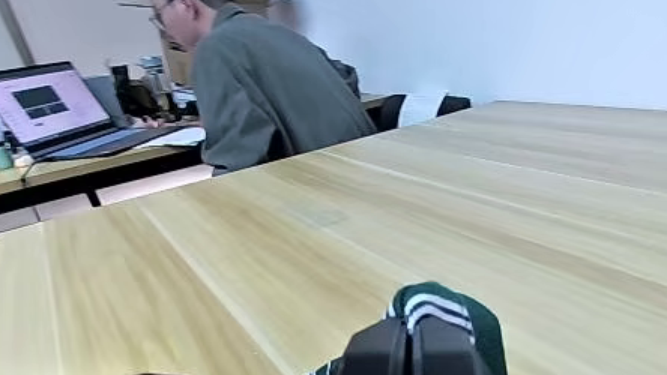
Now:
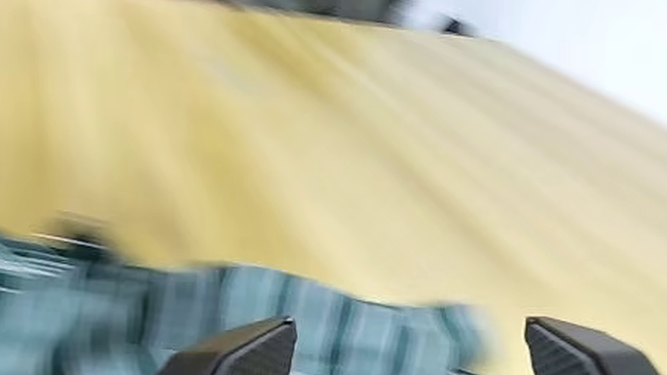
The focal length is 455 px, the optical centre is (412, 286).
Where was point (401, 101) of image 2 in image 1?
[454, 182]
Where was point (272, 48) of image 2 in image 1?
[325, 179]
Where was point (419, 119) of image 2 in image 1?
[479, 192]
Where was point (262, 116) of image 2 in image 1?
[352, 239]
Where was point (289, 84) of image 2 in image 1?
[356, 204]
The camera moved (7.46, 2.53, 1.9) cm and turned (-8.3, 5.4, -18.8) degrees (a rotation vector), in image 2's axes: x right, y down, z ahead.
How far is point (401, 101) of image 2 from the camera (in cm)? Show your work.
Same point in image 1: (454, 182)
Lens distortion: small
With the camera's turn undone = (454, 182) rotated by (8.3, -5.4, 18.8) degrees = (456, 125)
Shift in x = 456 - 401 = 55 px
Pixels from centre = 456 - 412 = 44 px
Depth = (focal length · move right - pixels from centre · move ahead) / shift = (455 · 7.46 - 44 · 1.9) / 55 = (3394.3 - 83.6) / 55 = 3310.7 / 55 = 60.2 cm
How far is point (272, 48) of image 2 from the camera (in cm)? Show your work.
Same point in image 1: (325, 179)
Lens distortion: small
With the camera's turn undone = (325, 179) rotated by (8.3, -5.4, 18.8) degrees = (328, 73)
Shift in x = 328 - 272 = 56 px
Pixels from centre = 328 - 412 = -84 px
Depth = (focal length · move right - pixels from centre · move ahead) / shift = (455 · 7.46 - (-84) · 1.9) / 56 = (3394.3 - (-159.6)) / 56 = 3553.9 / 56 = 63.5 cm
